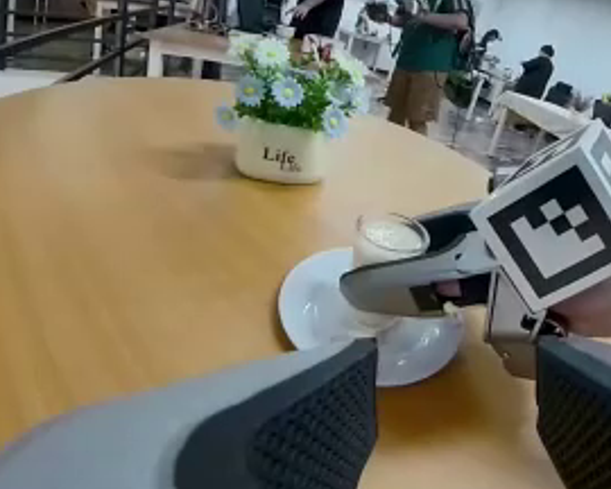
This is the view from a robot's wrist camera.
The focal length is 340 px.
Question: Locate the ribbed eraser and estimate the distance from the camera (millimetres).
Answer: Not found

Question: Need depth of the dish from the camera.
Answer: 285 millimeters

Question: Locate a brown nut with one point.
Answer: Not found

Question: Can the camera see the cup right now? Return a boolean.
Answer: True

